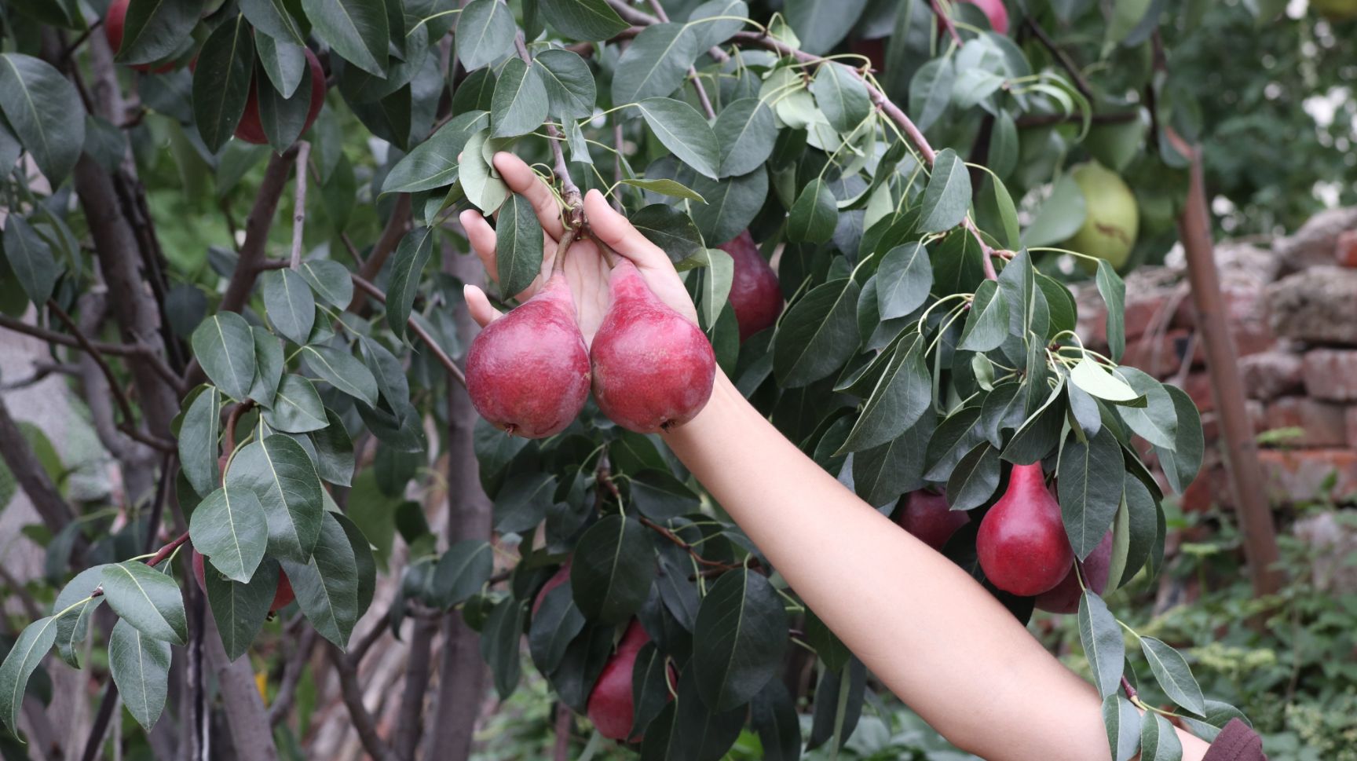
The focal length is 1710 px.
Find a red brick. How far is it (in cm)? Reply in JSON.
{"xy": [1308, 421], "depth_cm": 266.3}
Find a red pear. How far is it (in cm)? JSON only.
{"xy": [648, 358], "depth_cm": 85.7}
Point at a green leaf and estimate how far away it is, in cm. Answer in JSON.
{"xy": [737, 639], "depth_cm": 107.3}
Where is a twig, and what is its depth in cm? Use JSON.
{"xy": [300, 203], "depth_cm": 111.6}
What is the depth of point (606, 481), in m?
1.19
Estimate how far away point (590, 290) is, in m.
0.98
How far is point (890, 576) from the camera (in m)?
0.97
